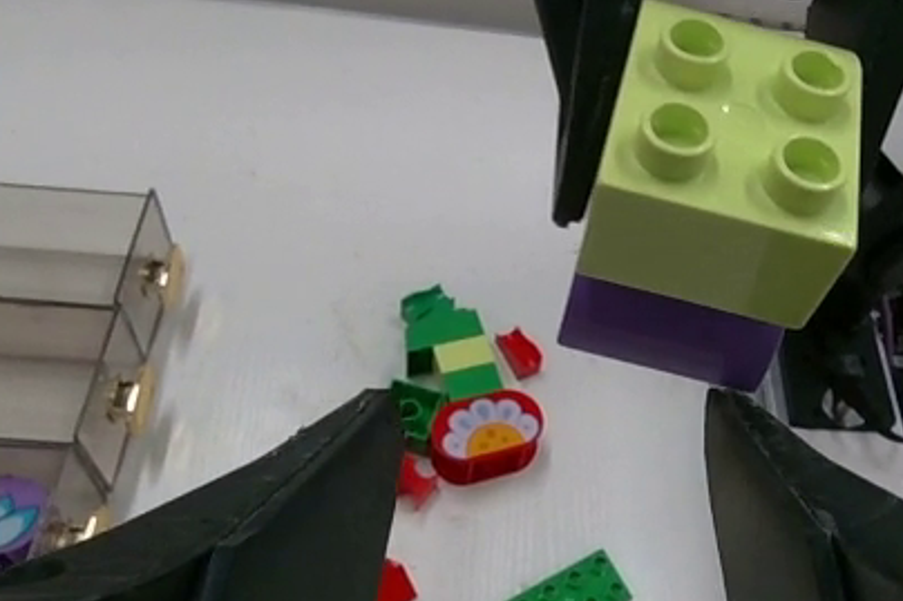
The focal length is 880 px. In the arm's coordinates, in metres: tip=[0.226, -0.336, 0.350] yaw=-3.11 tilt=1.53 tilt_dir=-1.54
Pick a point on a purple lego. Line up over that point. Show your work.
Purple lego: pixel (642, 327)
Going straight down, the gripper lands at: (546, 406)
Gap right in the picture ~ 0.011 m
Gap up in the picture ~ -0.003 m
Picture right, in the arm's axes = (cos(yaw), sin(yaw)) = (cos(-3.11), sin(-3.11)) = (-1.000, -0.032)
Picture up, in the arm's axes = (-sin(yaw), cos(yaw)) = (0.032, -1.000)
Move = gap right * picture right + gap up * picture up = 0.011 * (-1.000, -0.032) + (-0.003) * (0.032, -1.000) = (-0.011, 0.003) m
New position = tip + move = (0.226, -0.336) + (-0.011, 0.003) = (0.215, -0.333) m
Length of the move = sqrt((-0.011)**2 + 0.003**2) = 0.011 m
Lined up already (within 0.02 m)? 0.011 < 0.02, so yes
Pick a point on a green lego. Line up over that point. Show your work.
Green lego: pixel (725, 186)
Going straight down, the gripper lands at: (546, 406)
Gap right in the picture ~ 0.015 m
Gap up in the picture ~ -0.002 m
Picture right, in the arm's axes = (cos(yaw), sin(yaw)) = (cos(-3.11), sin(-3.11)) = (-1.000, -0.032)
Picture up, in the arm's axes = (-sin(yaw), cos(yaw)) = (0.032, -1.000)
Move = gap right * picture right + gap up * picture up = 0.015 * (-1.000, -0.032) + (-0.002) * (0.032, -1.000) = (-0.015, 0.002) m
New position = tip + move = (0.226, -0.336) + (-0.015, 0.002) = (0.211, -0.334) m
Length of the move = sqrt((-0.015)**2 + 0.002**2) = 0.015 m
Lined up already (within 0.02 m)? 0.015 < 0.02, so yes
